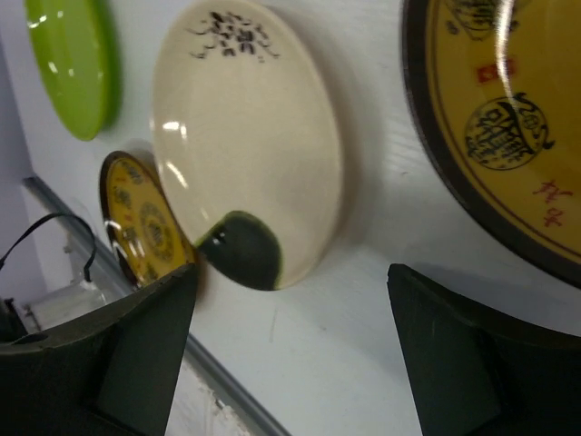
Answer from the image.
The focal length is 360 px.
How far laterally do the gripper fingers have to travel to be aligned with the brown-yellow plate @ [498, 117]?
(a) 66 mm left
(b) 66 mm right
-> b
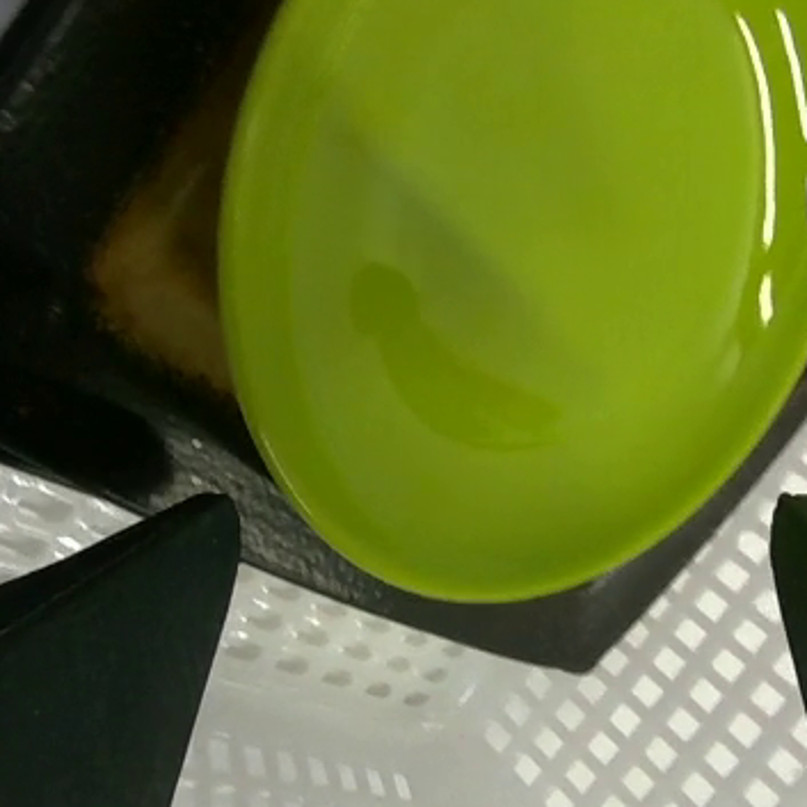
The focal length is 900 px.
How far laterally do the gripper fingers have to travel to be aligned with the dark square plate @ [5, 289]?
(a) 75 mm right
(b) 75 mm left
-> b
